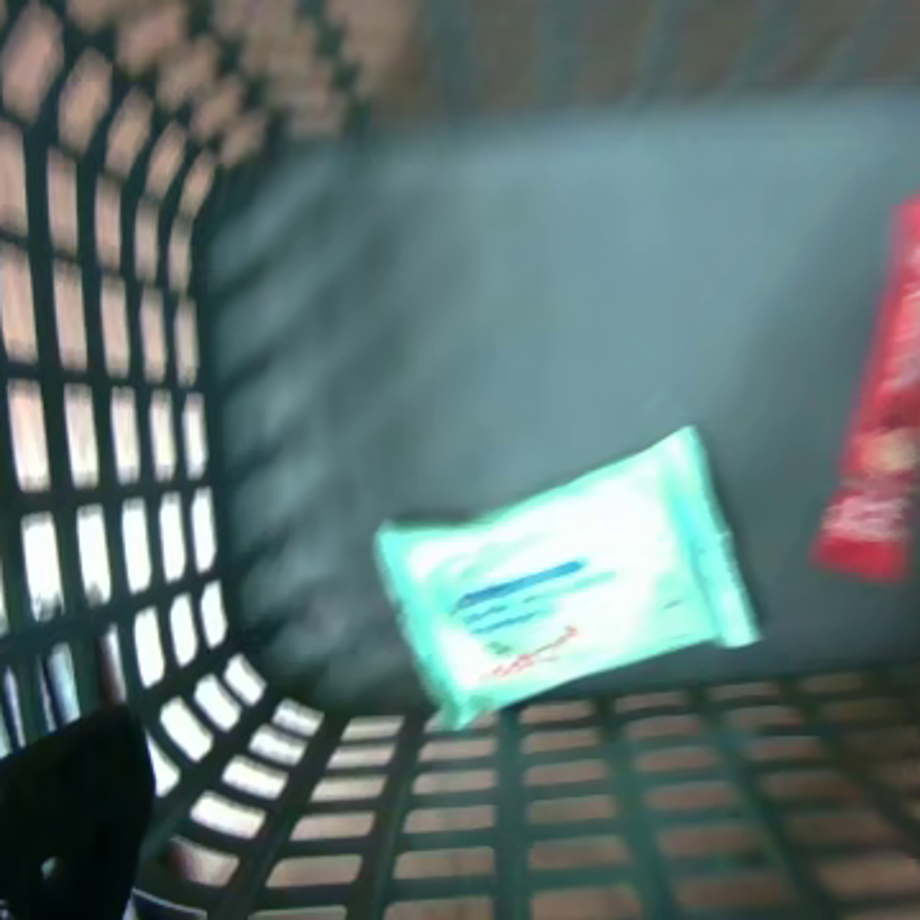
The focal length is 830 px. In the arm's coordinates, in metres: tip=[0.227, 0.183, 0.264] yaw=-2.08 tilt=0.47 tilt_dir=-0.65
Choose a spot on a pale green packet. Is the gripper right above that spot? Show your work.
Pale green packet: pixel (581, 583)
Spot straight below the gripper: (496, 556)
Offset right in the picture: about 0.033 m
Offset up in the picture: about -0.009 m
Picture right, in the arm's axes = (cos(yaw), sin(yaw)) = (cos(-2.08), sin(-2.08)) = (-0.487, -0.873)
Picture up, in the arm's axes = (-sin(yaw), cos(yaw)) = (0.873, -0.487)
Move = offset right * picture right + offset up * picture up = 0.033 * (-0.487, -0.873) + (-0.009) * (0.873, -0.487) = (-0.024, -0.024) m
Target = tip + move = (0.227, 0.183) + (-0.024, -0.024) = (0.203, 0.159) m
Distance to move = sqrt((-0.024)^2 + (-0.024)^2) = 0.034 m
Lined up (within 0.02 m)? 0.034 >= 0.02, so no
